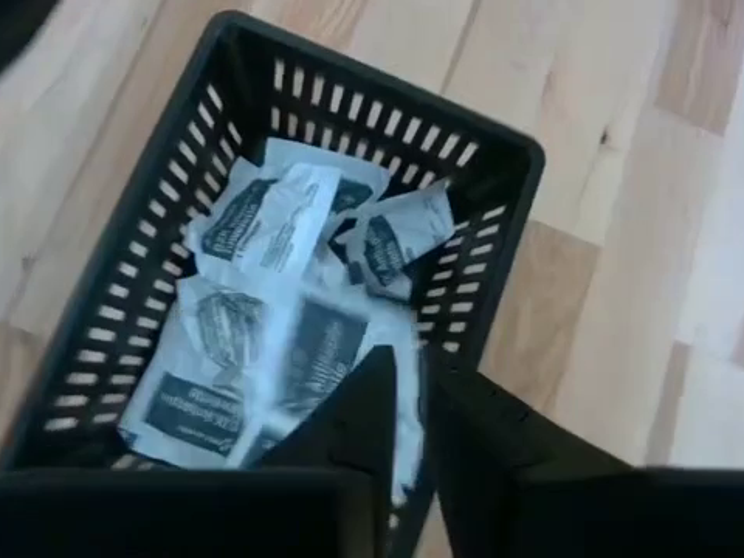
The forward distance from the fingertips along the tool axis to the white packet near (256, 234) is 0.063 m.
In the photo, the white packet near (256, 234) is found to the left of the gripper.
